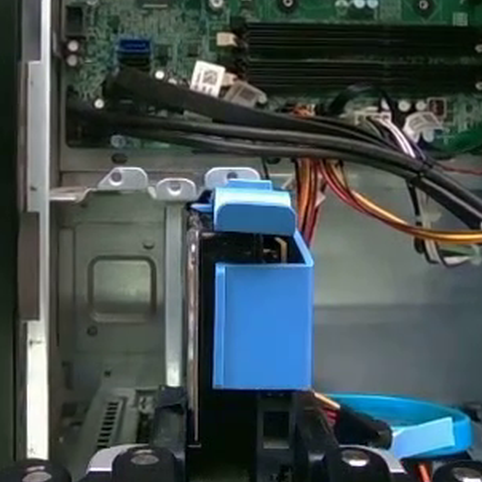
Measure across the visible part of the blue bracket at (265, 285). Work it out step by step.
Real size ≈ 1.9 cm
Endpoints: (216, 286), (312, 285)
Size in pixels = √((312 − 216)² + (286 − 285)²) = 96 px
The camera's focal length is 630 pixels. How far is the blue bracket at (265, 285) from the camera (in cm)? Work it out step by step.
Depth = focal length × real size ÷ size in pixels = 630 × 1.9 ÷ 96 = 12.5 cm
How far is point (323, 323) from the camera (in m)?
0.353
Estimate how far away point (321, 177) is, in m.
0.286
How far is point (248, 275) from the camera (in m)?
0.124
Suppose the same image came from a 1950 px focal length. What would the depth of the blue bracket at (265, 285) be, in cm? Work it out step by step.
Depth = focal length × real size ÷ size in pixels = 1950 × 1.9 ÷ 96 = 38.6 cm
